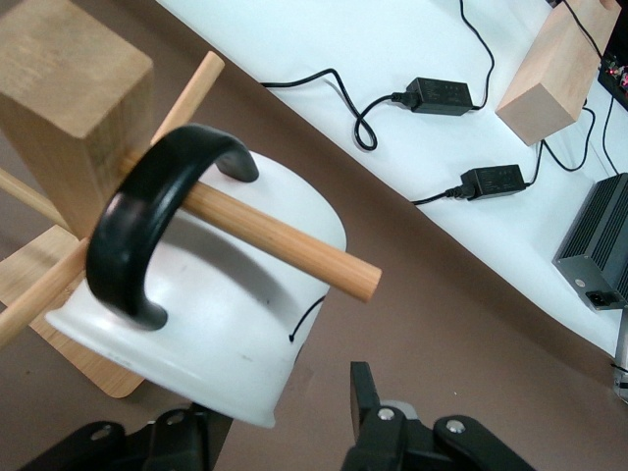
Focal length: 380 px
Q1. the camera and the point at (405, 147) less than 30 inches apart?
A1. yes

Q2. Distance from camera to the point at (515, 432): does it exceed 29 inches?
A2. no

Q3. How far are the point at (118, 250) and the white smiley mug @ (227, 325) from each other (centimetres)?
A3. Just about 4.5 centimetres.

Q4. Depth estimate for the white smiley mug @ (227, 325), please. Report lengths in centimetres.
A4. 12.1 centimetres.

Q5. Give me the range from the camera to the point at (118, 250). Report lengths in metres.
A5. 0.088 metres.

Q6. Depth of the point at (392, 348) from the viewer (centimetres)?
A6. 47.3 centimetres from the camera.

